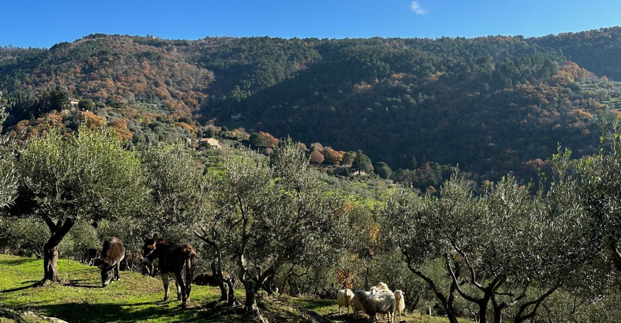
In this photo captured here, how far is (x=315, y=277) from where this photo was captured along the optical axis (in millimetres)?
43957

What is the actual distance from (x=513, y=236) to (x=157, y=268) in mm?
39251

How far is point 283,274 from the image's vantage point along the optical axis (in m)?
41.8

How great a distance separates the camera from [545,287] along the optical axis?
49.4 ft

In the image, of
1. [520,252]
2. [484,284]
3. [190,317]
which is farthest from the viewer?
[484,284]

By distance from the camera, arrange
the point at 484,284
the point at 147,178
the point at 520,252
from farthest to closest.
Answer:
the point at 484,284 → the point at 147,178 → the point at 520,252

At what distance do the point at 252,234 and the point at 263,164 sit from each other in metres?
3.53

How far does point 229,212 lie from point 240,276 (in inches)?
135

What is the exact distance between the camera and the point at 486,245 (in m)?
17.7

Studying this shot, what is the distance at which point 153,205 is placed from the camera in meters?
18.9

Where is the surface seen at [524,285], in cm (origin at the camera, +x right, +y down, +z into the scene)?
(898, 521, 1508)

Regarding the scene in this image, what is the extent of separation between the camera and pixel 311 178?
18.4 meters

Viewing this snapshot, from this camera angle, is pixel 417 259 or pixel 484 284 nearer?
pixel 417 259

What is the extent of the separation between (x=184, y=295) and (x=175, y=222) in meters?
3.67

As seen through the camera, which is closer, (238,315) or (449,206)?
(238,315)

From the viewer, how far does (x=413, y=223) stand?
2365cm

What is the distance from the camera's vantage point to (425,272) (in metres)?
38.0

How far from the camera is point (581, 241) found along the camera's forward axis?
12032 millimetres

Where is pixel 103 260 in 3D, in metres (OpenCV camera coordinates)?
(-12.41, 5.94, 21.75)

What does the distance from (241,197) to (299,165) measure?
329 cm

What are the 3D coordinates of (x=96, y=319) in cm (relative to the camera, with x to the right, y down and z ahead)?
(-939, 694, 1594)

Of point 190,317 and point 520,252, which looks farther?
point 190,317

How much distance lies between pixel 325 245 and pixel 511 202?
9814mm
